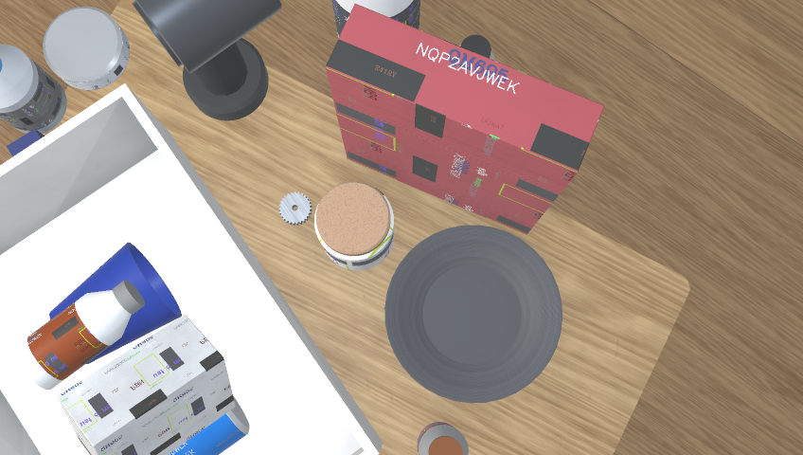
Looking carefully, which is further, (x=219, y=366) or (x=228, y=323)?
(x=228, y=323)

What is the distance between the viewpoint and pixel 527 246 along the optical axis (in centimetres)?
98.1

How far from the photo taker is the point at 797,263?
100.2 cm

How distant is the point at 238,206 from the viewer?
1012mm

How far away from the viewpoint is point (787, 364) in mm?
984

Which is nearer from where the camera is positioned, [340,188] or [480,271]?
[340,188]

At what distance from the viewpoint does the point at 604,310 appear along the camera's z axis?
0.994m

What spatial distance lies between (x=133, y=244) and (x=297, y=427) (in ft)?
0.854

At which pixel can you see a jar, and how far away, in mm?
[355, 225], 901 mm

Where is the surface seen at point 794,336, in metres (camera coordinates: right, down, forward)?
(0.409, 0.113, 0.989)

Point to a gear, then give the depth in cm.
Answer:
(295,214), 100.0 cm

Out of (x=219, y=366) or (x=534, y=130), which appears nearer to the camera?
(x=534, y=130)

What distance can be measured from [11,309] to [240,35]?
537 millimetres

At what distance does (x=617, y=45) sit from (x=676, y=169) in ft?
0.496

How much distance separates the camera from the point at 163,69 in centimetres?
103.8

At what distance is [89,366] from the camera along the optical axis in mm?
981

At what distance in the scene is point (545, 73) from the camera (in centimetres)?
103.7

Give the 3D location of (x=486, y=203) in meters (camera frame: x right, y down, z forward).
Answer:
(0.084, -0.024, 0.943)

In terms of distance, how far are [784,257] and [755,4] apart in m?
0.874
